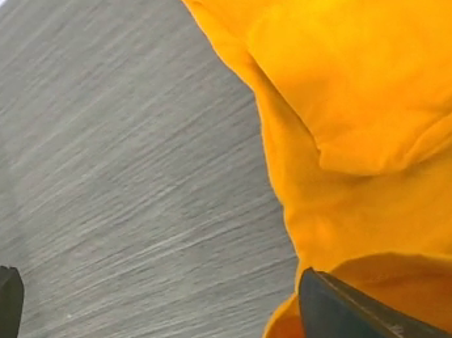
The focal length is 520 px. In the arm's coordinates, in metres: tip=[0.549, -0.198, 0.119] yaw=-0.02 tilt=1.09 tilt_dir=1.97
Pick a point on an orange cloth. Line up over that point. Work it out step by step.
Orange cloth: pixel (408, 39)
Going straight down, the gripper lands at: (298, 271)
Gap right in the image ≈ 0.054 m
Gap up in the image ≈ 0.084 m
Image right, in the arm's axes = (cos(yaw), sin(yaw)) = (cos(-0.02), sin(-0.02)) = (1.000, -0.020)
Image up, in the arm's axes = (-sin(yaw), cos(yaw)) = (0.020, 1.000)
Move = gap right × image right + gap up × image up = 0.054 × (1.000, -0.020) + 0.084 × (0.020, 1.000) = (0.056, 0.083) m
Target = tip + move = (0.549, -0.198) + (0.056, 0.083) = (0.605, -0.115) m
Distance to move = √(0.056² + 0.083²) = 0.100 m
Lined up to begin with (within 0.02 m)? 0.100 ≥ 0.02, so no
